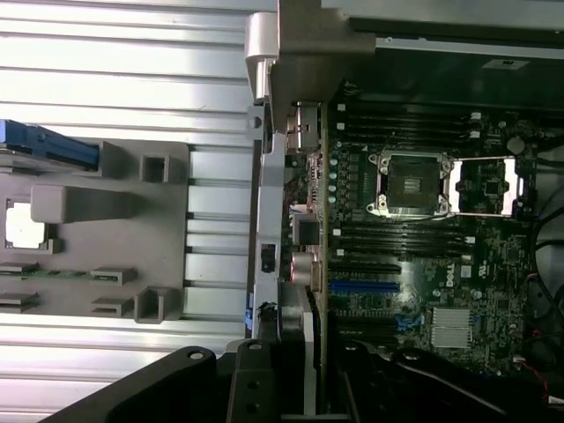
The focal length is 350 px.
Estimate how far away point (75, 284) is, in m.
0.397
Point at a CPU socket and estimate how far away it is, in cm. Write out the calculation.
Pixel: (411, 180)
Opposite edges: (376, 183), (448, 186)
Apparent span = sqrt((448 - 376)^2 + (186 - 183)^2) = 72 px
Real span ≈ 8.0 cm
Depth = focal length * real span / apparent span = 350 * 8.0 / 72 = 38.9 cm
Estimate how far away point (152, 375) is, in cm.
8.8
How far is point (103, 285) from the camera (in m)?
0.397
